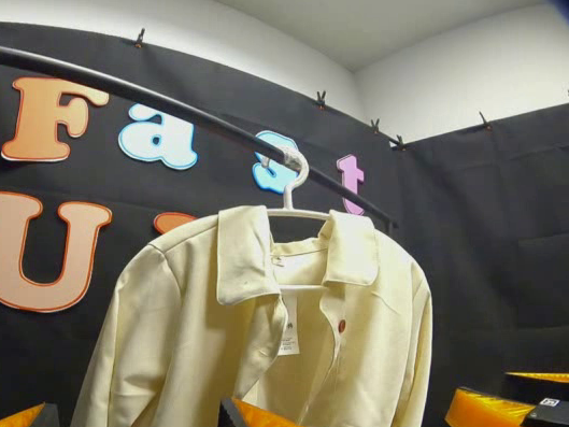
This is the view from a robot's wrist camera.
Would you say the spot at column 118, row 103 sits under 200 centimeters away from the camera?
Yes
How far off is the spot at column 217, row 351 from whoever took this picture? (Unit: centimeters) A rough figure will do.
Approximately 36 centimeters.
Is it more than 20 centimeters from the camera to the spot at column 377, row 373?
Yes
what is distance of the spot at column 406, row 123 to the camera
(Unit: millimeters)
The depth is 2441 millimeters.
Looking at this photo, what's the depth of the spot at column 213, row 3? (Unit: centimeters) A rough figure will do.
The spot at column 213, row 3 sits about 196 centimeters away.
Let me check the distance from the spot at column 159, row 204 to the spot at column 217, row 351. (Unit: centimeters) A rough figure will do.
About 57 centimeters apart.
